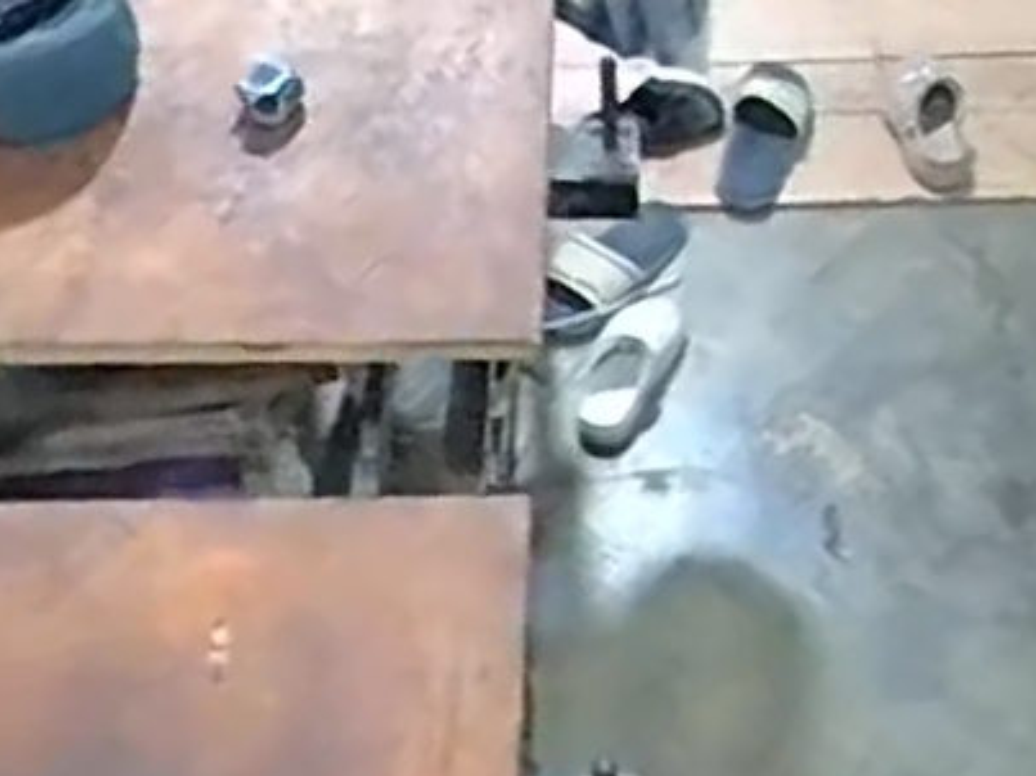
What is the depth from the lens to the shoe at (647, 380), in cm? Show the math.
Opposite edges: (664, 295), (592, 456)
Real span parallel to the image plane ≈ 23.1 cm
Span in the image = √((664 - 592)² + (456 - 295)²) = 176 px
Focal length ≈ 1430 px
Distance = focal length · real span / span in the image = 1430 · 23.1 / 176 = 187.7 cm
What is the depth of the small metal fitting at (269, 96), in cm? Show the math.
Opposite edges: (290, 66), (248, 118)
Real span parallel to the image plane ≈ 4.5 cm
Span in the image = √((290 - 248)² + (118 - 66)²) = 67 px
Distance = focal length · real span / span in the image = 1430 · 4.5 / 67 = 96.0 cm
